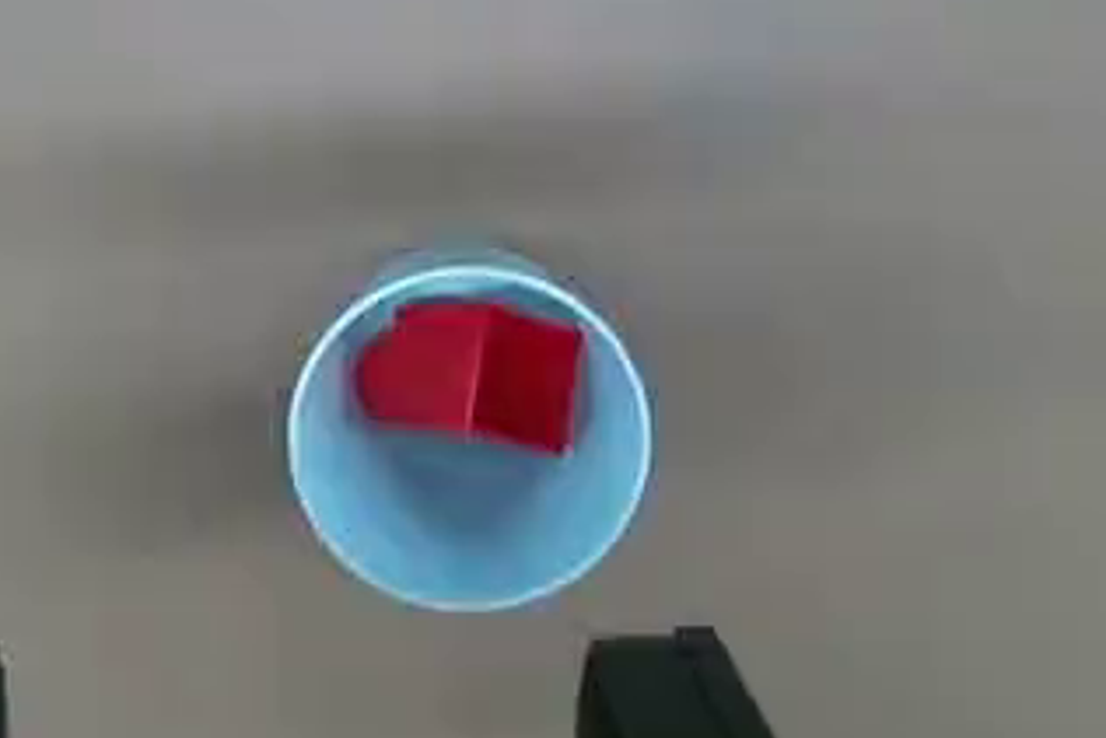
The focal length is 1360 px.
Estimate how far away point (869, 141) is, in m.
0.35
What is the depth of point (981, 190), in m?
0.36
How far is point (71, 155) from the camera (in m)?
0.36
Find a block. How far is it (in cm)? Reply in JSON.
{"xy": [470, 375], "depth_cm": 31.0}
